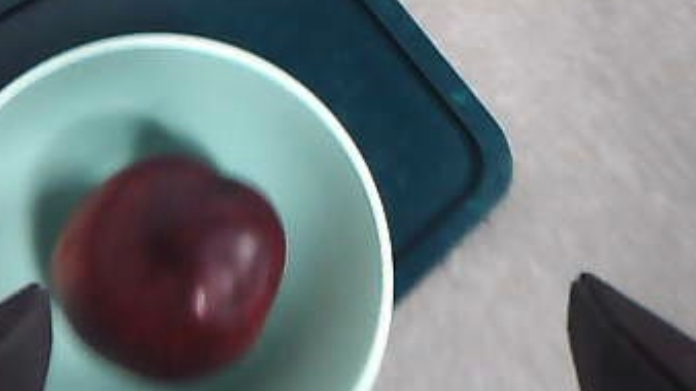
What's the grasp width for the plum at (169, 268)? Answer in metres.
0.060 m
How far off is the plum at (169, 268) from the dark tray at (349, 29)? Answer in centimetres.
13.6 cm
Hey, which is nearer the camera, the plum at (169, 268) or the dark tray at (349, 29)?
The plum
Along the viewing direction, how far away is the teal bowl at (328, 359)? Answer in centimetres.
25.7 cm
